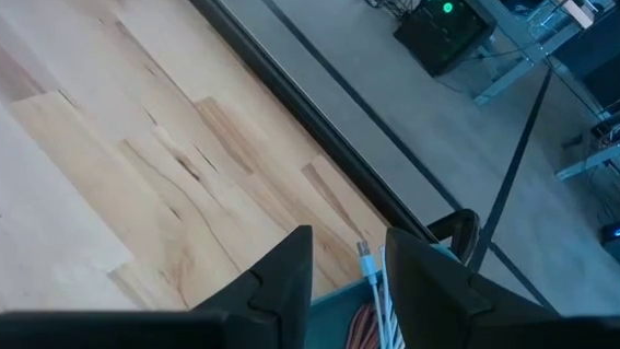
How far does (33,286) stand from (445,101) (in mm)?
2475

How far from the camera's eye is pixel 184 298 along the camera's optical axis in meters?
0.258

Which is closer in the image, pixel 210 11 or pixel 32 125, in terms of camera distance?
pixel 32 125

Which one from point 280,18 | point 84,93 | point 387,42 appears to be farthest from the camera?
point 387,42

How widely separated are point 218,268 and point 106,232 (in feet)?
0.278

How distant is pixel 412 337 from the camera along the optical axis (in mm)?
83

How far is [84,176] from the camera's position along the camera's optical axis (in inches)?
10.92

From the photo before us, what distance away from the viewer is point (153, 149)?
315 millimetres

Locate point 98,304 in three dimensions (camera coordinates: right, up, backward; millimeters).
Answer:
(-138, -85, -234)

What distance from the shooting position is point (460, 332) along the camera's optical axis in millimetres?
62

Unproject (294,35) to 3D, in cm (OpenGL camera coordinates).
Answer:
(-8.7, 79.4, -206.4)

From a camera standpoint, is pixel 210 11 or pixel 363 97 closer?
pixel 210 11

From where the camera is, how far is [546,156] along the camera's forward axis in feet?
8.372

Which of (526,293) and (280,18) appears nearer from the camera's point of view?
(526,293)

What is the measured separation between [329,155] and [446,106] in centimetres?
217.0

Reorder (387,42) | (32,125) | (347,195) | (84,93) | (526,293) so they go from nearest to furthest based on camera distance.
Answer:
(32,125), (84,93), (347,195), (526,293), (387,42)

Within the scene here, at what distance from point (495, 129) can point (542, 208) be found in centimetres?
61.7

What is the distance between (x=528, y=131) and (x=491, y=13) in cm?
103.5

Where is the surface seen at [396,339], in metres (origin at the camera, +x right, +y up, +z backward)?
(0.061, -0.117, -0.250)

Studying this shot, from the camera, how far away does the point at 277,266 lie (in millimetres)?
77

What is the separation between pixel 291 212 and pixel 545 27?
7.688 feet

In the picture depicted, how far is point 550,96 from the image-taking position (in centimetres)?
327.8

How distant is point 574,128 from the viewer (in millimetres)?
3094
